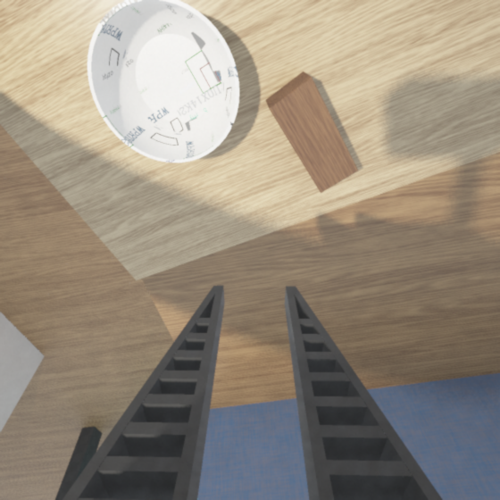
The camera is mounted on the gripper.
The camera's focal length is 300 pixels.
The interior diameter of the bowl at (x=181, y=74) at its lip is 11.8 cm.
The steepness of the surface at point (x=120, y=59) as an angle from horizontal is 55°.
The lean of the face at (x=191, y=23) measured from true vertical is 30°.
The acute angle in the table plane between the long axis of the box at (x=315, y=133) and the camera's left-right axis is 55°.
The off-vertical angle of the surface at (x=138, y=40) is 43°.
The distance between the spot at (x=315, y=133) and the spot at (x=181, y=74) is 14.2 cm.
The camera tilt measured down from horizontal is 53°.
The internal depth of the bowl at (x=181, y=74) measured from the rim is 5.3 cm.
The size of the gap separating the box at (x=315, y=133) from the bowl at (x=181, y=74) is 3.0 cm.
